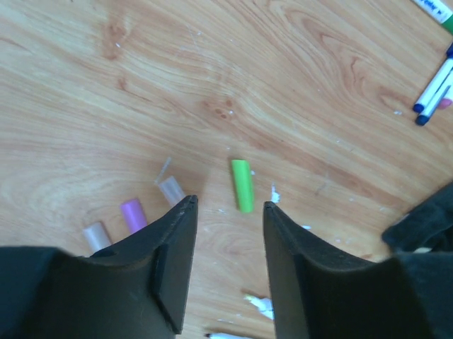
how far is the hand from the bright green pen cap located at (241,166) at the finger tips
Report lengths in centimetres. Return JSON.
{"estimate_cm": 6.6}
What left-right shift would put the TCP in line with the purple cap located at (134,217) in centimetres? Return JSON. Count right as positive.
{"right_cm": -6.5}
To center the gripper on the blue cap located at (422,119), go left or right? Return JSON.
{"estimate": "right"}
Say the depth of the purple cap located at (134,217). Report lengths in centimetres. Return JSON.
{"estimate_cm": 18.7}
